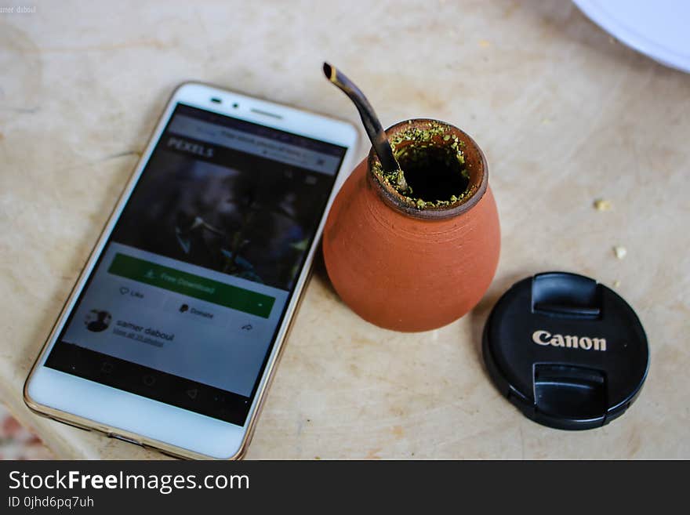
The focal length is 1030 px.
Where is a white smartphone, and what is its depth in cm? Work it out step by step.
Position in the image: (197, 277)
Opposite edges: (112, 434), (281, 105)
Span in the image = √((281 - 112)² + (434 - 105)²) = 370 px
Physical span ≈ 14.6 cm
Distance = focal length × physical span / span in the image = 1030 × 14.6 / 370 = 40.6 cm
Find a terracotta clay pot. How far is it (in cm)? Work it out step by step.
Position in the image: (412, 243)
Opposite edges: (356, 312), (483, 155)
Span in the image = √((483 - 356)² + (312 - 155)²) = 202 px
Physical span ≈ 7.0 cm
Distance = focal length × physical span / span in the image = 1030 × 7.0 / 202 = 35.7 cm
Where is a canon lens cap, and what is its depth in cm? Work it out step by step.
Position in the image: (565, 350)
Opposite edges: (495, 306), (636, 394)
Span in the image = √((636 - 495)² + (394 - 306)²) = 166 px
Physical span ≈ 6.3 cm
Distance = focal length × physical span / span in the image = 1030 × 6.3 / 166 = 39.1 cm
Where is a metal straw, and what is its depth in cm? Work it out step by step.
Position in the image: (368, 122)
Opposite edges: (326, 63), (406, 190)
Span in the image = √((406 - 326)² + (190 - 63)²) = 150 px
Physical span ≈ 4.8 cm
Distance = focal length × physical span / span in the image = 1030 × 4.8 / 150 = 33.0 cm
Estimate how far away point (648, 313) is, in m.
0.414
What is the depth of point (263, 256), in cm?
41.2
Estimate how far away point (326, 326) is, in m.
0.413
